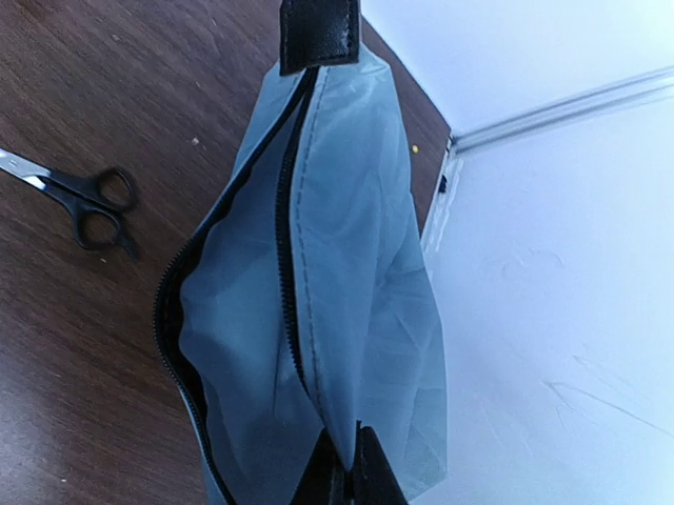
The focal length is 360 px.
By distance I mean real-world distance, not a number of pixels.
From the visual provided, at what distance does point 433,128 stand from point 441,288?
223 millimetres

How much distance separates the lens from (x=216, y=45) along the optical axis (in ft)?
0.831

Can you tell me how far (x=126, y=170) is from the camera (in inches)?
7.81

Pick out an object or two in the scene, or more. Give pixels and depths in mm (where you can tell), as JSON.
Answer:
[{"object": "grey zip pouch", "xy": [348, 274]}, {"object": "scissors", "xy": [90, 205], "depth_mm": 178}]

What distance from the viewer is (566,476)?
0.210 meters

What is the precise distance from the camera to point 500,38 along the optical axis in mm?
395

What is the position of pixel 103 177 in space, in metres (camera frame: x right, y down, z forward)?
(-0.149, -0.046, 0.186)

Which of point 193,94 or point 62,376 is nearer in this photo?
point 62,376

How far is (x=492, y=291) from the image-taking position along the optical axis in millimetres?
383

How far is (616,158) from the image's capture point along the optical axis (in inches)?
13.96

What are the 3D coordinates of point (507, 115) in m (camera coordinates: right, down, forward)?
(0.258, -0.211, 0.491)

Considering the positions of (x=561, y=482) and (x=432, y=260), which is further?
(x=432, y=260)

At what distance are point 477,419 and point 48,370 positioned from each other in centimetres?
34.6

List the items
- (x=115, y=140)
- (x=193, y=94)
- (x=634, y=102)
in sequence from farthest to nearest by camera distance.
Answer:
(x=634, y=102), (x=193, y=94), (x=115, y=140)

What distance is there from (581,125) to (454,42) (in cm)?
22.5

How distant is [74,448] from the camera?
0.147 m

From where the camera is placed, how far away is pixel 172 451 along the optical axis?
19.0 cm

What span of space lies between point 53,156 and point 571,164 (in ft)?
1.788
